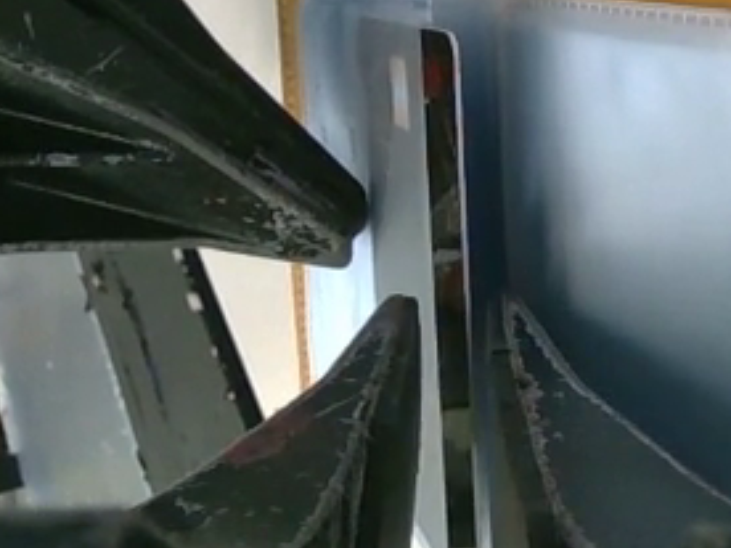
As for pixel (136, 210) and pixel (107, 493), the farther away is pixel (107, 493).
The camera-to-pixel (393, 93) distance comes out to 0.159 m.
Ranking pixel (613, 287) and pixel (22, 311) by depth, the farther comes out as pixel (22, 311).
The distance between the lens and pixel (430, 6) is 0.144 m.
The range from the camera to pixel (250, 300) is 0.293 m.
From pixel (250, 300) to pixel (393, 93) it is 0.143 m.
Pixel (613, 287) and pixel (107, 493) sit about 0.431 m from each other.
